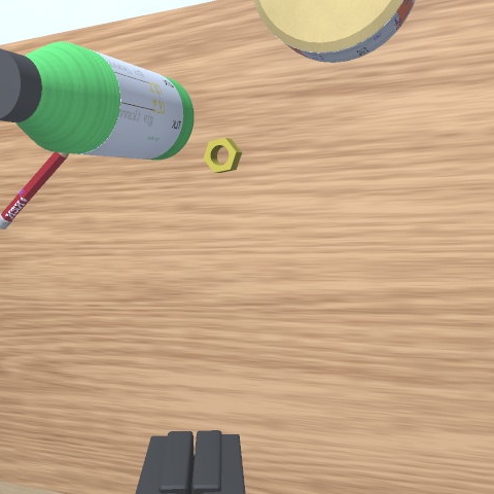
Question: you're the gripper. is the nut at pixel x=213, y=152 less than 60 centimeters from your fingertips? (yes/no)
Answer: yes

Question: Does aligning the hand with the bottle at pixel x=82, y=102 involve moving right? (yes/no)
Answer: no

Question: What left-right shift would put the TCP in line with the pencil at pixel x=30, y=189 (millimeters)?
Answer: Roughly 133 millimeters to the left.

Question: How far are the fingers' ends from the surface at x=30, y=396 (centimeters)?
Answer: 33.6 centimeters.

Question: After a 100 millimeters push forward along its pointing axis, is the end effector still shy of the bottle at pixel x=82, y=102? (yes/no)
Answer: yes

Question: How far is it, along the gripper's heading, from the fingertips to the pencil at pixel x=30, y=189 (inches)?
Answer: About 11.0 inches, forward only.

